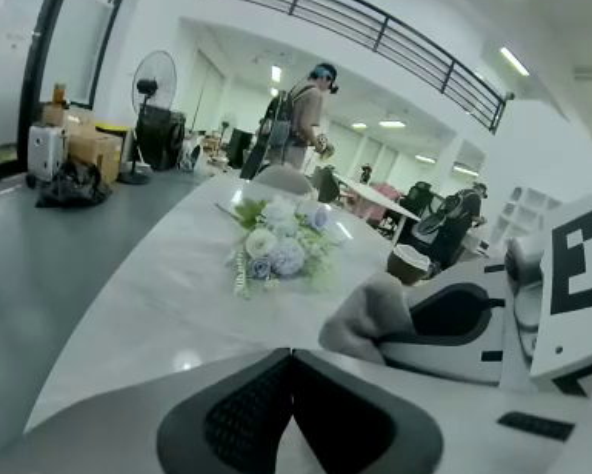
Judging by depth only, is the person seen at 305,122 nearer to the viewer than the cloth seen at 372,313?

No

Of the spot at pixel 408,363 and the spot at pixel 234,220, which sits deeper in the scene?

spot at pixel 234,220

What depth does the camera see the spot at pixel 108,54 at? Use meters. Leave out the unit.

1.79

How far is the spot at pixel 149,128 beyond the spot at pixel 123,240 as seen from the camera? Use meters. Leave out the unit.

1.12

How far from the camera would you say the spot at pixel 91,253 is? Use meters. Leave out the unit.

1.09

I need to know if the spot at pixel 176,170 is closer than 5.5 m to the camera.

Yes

